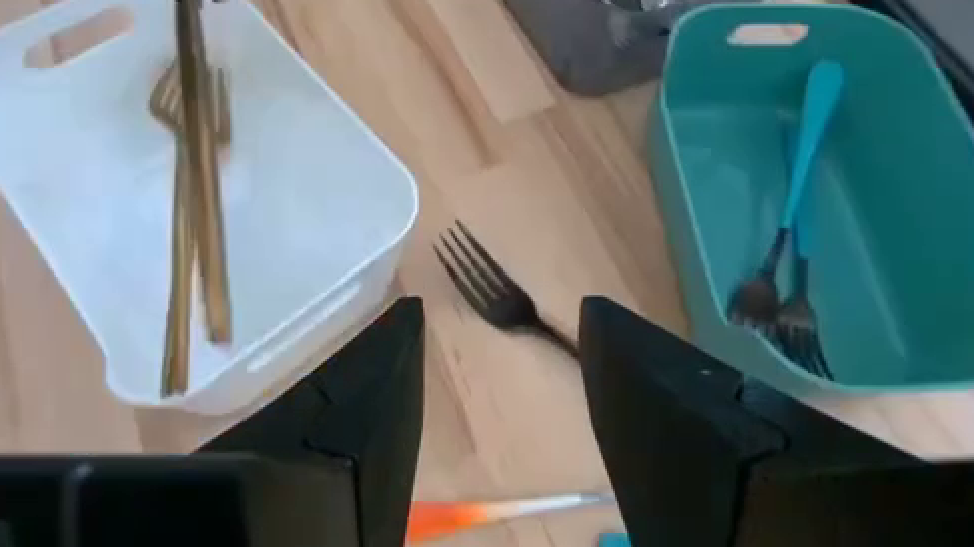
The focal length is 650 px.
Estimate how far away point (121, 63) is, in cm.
34.6
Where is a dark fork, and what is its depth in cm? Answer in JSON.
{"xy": [488, 287], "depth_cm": 34.1}
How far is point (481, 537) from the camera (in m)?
0.286
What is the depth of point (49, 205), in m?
0.335
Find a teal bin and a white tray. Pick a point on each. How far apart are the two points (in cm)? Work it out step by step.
Teal bin: pixel (932, 295), depth ≈ 34.5 cm
White tray: pixel (69, 145), depth ≈ 35.1 cm
Difference across the image ≈ 47.3 cm
Depth difference = 35.1 - 34.5 = 0.6 cm
Total distance = sqrt(difference across the image^2 + depth difference^2) = sqrt(47.3^2 + 0.6^2) = 47.3 cm
